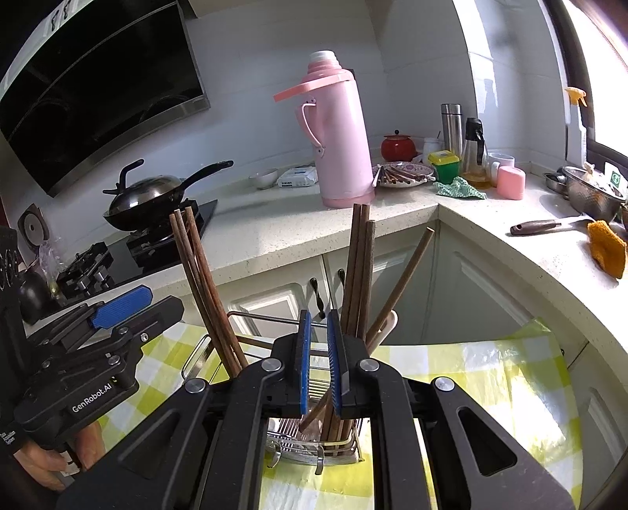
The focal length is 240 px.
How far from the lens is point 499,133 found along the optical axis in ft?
1.694

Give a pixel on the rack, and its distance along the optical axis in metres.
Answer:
[314,447], 0.129 metres

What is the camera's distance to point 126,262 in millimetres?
571

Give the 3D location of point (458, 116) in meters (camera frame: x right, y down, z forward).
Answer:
(0.400, -0.401, 0.505)

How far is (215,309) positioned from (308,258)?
1.025 ft

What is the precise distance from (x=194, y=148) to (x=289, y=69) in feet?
1.626

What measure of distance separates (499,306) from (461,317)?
0.155m

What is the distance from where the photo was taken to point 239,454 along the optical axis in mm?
42

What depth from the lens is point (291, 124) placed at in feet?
2.826

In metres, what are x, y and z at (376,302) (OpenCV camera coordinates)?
(0.162, 0.115, 0.625)

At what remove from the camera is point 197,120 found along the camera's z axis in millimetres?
756

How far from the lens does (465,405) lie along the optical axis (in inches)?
2.12

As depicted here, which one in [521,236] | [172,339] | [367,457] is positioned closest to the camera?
[367,457]

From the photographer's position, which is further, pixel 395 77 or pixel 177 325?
pixel 395 77

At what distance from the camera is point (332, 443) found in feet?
0.403

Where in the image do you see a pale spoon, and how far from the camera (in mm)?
(387,326), 157 mm

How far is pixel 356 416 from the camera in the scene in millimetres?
66

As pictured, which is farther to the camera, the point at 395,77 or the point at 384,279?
the point at 395,77

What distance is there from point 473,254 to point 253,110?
892mm

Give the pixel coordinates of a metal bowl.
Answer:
[589,192]
